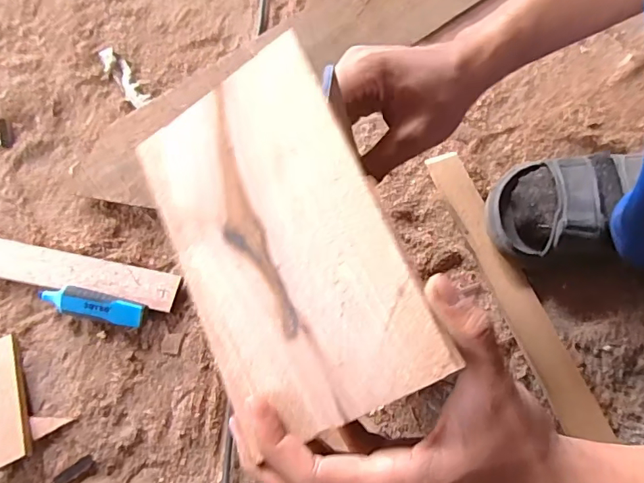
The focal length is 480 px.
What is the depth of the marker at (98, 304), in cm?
45.2
